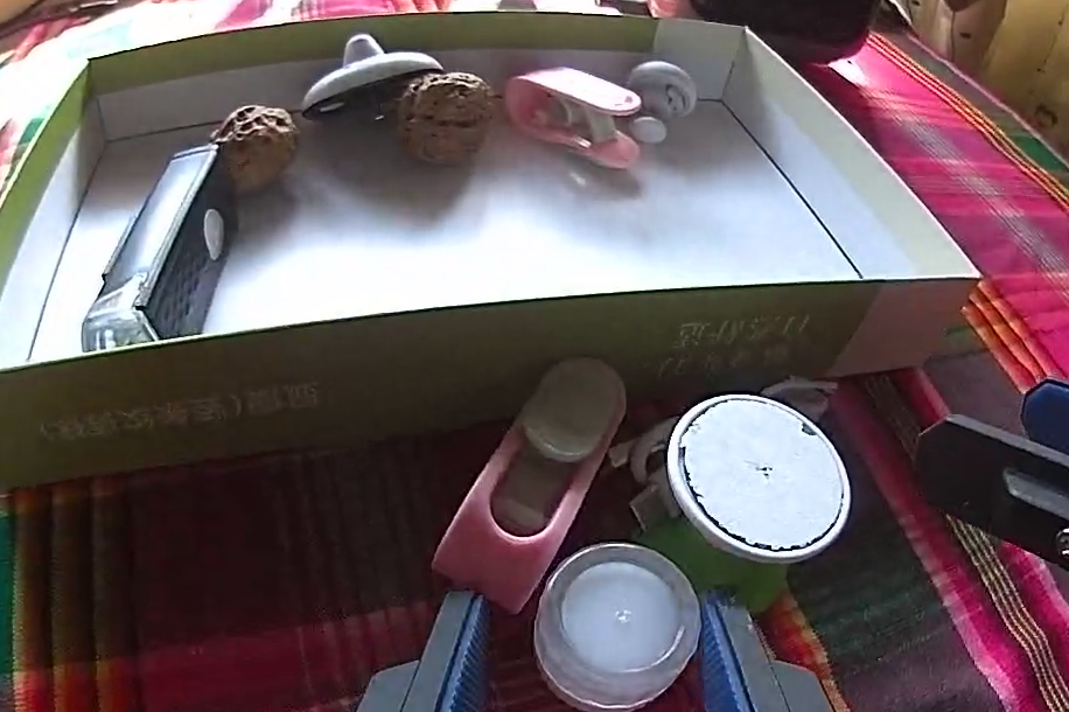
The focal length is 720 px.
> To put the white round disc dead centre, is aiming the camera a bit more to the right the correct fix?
Yes
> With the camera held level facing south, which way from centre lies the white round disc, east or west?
West
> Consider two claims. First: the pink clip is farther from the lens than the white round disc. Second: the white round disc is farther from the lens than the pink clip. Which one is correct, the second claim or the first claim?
The first claim
